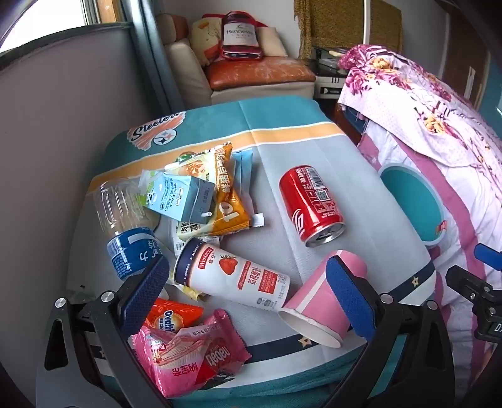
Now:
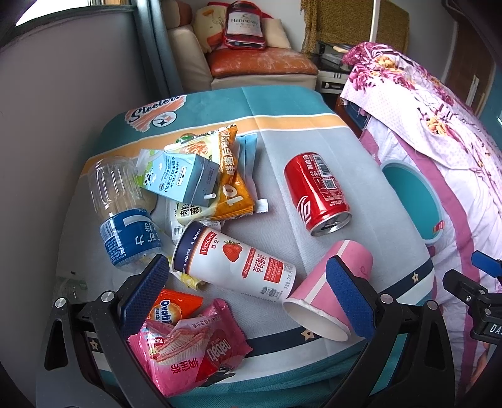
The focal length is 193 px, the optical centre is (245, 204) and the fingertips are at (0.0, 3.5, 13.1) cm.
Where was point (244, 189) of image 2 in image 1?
[240, 205]
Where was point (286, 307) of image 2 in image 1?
[282, 316]
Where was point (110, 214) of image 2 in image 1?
[115, 233]
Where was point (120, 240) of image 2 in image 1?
[126, 257]
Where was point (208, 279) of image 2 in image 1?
[207, 291]
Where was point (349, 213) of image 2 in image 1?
[343, 224]
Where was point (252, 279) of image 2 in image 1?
[247, 290]
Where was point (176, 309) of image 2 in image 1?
[179, 319]
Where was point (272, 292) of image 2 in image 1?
[267, 302]
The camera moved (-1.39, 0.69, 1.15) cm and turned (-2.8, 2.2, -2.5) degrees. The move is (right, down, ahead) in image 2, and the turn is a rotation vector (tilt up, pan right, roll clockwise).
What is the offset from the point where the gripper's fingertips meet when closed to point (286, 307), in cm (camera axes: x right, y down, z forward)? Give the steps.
Same point in image 1: (282, 316)
Lens distortion: large, but it has little effect on this depth
Corrected for the turn = (282, 316) rotated by (2.8, -2.2, 2.5) degrees = (269, 304)
Parallax in x = 269 - 286 = -17 px
Pixels from centre = 269 - 245 = 24 px
Depth = (focal length * move right - pixels from centre * move ahead) / parallax = (193 * (-1.39) - 24 * 1.15) / (-17) = (-268.27 - 27.6) / (-17) = -295.87 / (-17) = 17.4 cm
Right of the camera ≈ 4.2 cm
Down from the camera ≈ 10.6 cm
From the fingertips = (right, down, depth) - fingertips = (4.2, 10.6, 17.4) - (0.0, 3.5, 13.1) = (4.2, 7.1, 4.3) cm
Between the fingers? no
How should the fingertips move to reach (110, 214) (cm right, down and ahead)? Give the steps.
Same point in image 1: (115, 233)
Lens distortion: too large to triangulate
Depth ≈ 17.2 cm
Right of the camera ≈ -14.7 cm
Down from the camera ≈ 1.1 cm
From the fingertips = (right, down, depth) - fingertips = (-14.7, 1.1, 17.2) - (0.0, 3.5, 13.1) = (-14.7, -2.4, 4.1) cm
Between the fingers? no
